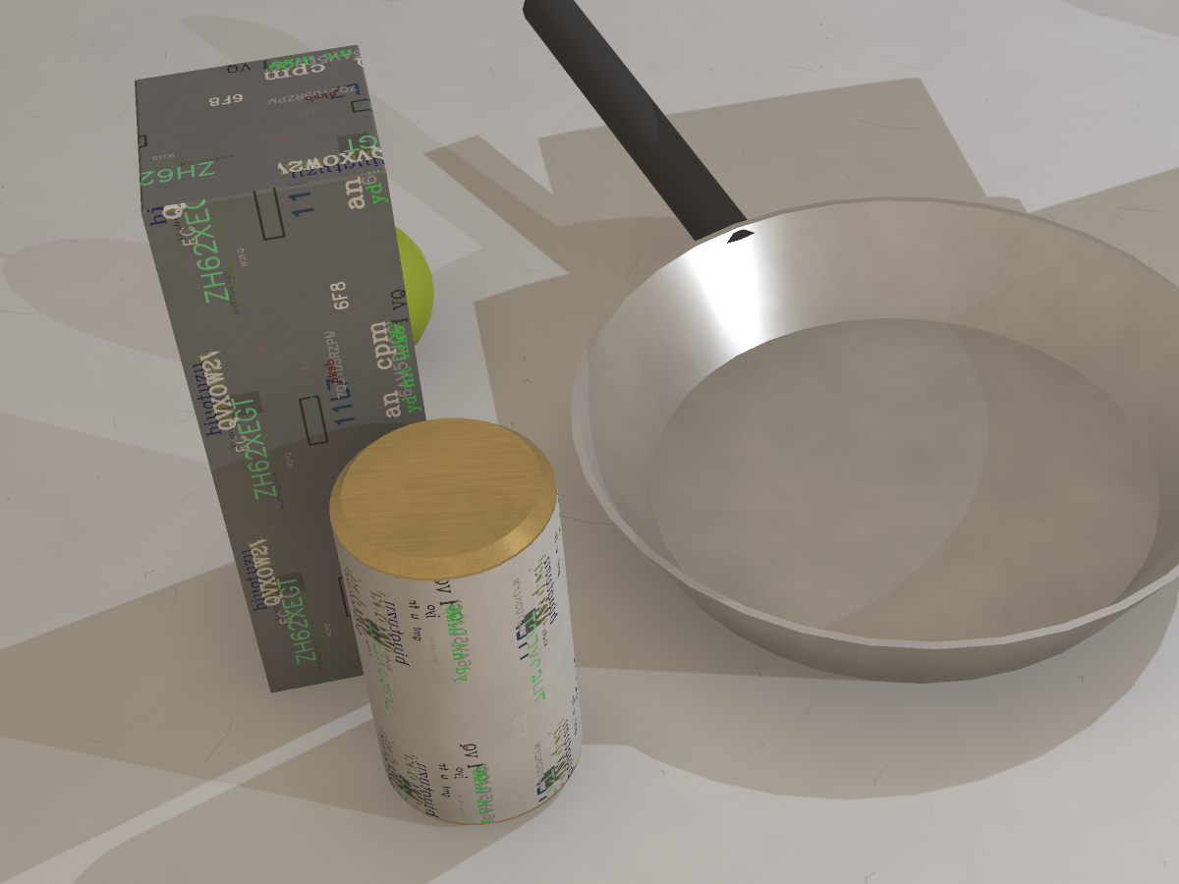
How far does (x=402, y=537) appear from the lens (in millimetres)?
538

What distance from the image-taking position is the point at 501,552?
0.535m

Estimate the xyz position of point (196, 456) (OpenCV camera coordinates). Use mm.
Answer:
(-154, 6, 751)

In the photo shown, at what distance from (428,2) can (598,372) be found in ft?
1.182

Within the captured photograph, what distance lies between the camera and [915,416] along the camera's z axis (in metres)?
0.736

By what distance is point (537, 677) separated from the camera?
1.887 feet

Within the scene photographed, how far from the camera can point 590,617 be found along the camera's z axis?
676 mm

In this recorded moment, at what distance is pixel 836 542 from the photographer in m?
0.690

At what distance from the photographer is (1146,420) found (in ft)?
2.360

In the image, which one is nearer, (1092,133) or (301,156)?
(301,156)

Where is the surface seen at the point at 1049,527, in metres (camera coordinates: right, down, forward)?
(0.165, 0.031, 0.688)

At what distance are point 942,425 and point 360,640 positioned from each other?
26.4 centimetres

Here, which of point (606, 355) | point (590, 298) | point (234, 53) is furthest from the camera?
point (234, 53)

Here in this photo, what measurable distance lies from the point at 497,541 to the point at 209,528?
8.63 inches

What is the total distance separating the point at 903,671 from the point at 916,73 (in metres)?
0.388

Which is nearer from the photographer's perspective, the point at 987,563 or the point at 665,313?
the point at 987,563

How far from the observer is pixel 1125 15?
947 mm
